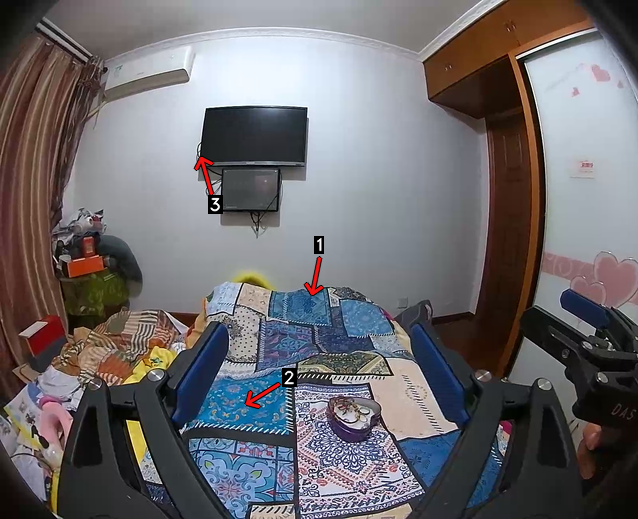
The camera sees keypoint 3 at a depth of 1437 mm.
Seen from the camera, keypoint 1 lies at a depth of 1100 mm.
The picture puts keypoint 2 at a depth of 419 mm.
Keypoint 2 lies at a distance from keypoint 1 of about 704 mm.
